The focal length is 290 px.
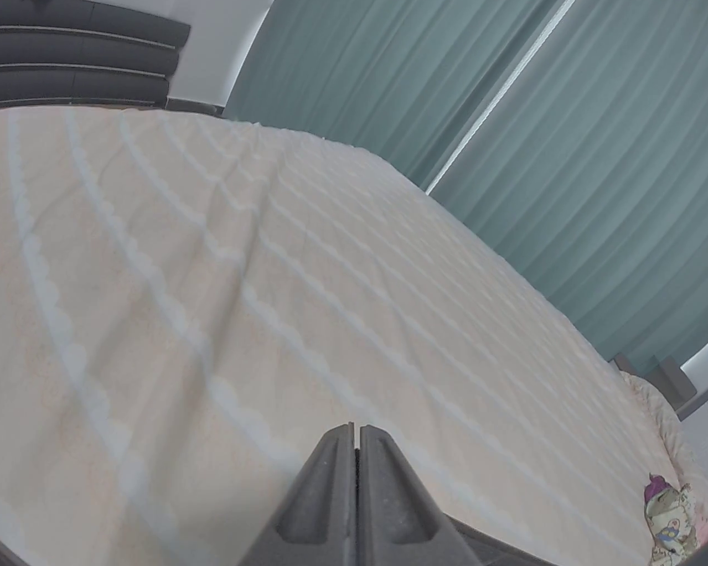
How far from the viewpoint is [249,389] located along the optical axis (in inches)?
7.14

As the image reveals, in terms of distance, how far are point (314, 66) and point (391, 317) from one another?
182.3 cm

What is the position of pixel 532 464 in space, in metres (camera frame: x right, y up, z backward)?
(0.211, -0.216, -0.271)

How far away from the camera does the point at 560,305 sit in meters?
1.32

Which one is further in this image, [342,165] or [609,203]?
[609,203]

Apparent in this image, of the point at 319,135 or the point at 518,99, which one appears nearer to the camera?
the point at 518,99

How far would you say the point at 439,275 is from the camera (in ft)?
1.73

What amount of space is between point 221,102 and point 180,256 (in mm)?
2229

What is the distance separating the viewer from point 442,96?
4.201 feet

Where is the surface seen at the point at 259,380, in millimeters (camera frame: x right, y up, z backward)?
(-66, -69, -191)

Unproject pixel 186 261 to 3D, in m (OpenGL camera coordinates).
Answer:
(-0.145, 0.019, -0.227)

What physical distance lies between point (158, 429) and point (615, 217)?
171.8 centimetres

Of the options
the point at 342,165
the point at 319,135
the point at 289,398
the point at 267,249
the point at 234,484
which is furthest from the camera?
the point at 319,135

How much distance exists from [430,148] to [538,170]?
55.9 cm

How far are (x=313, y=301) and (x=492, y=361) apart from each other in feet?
0.96

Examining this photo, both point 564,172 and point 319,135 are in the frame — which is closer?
point 564,172

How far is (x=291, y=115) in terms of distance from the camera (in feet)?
5.51

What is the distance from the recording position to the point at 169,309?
0.19 metres

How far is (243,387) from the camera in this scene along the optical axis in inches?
7.09

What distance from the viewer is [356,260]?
395 mm

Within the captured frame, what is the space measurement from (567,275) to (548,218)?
0.31 meters

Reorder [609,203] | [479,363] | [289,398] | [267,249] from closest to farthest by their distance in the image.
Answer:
[289,398], [267,249], [479,363], [609,203]

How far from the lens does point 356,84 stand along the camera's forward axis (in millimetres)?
1447
